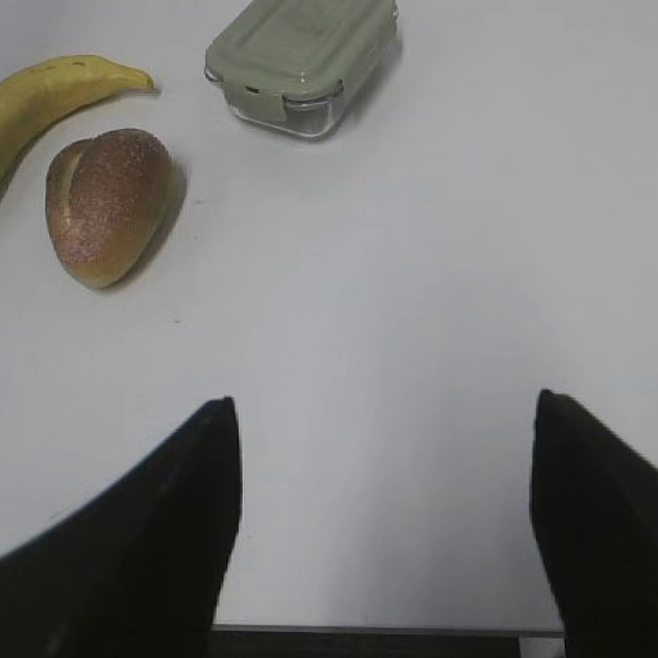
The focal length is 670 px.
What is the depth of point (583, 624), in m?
0.097
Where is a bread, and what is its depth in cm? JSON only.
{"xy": [107, 203], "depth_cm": 38.2}
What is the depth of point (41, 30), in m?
0.571
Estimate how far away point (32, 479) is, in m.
0.348
